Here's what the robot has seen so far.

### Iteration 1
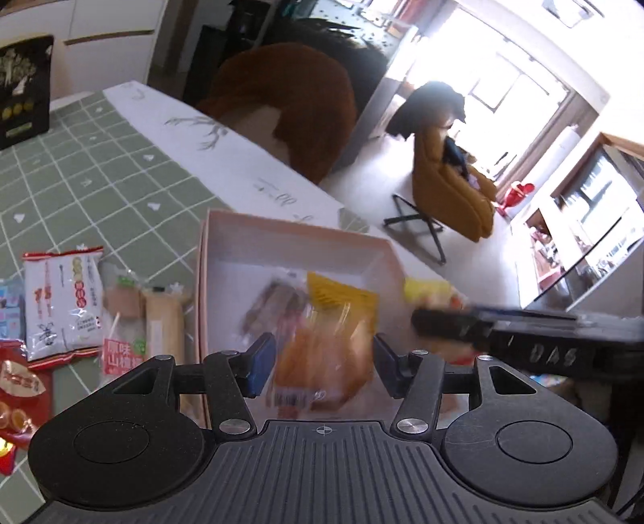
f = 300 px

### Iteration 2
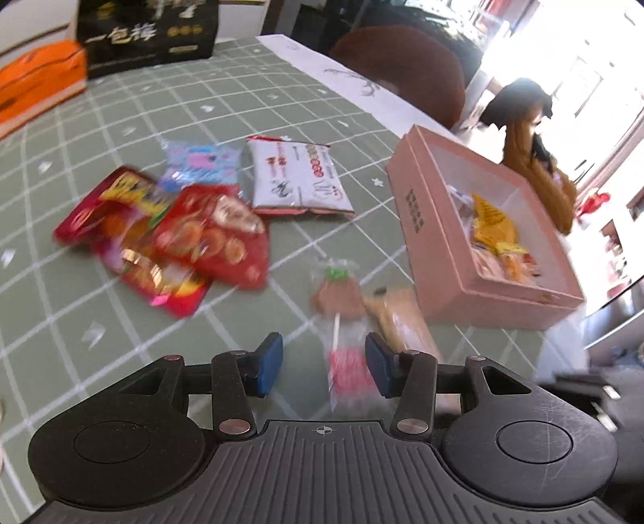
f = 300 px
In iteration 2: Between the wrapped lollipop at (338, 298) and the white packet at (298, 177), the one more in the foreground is the wrapped lollipop.
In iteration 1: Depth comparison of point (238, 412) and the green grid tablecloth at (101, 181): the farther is the green grid tablecloth at (101, 181).
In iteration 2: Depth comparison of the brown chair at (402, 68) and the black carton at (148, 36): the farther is the brown chair.
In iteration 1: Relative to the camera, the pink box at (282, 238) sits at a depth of 284 mm.
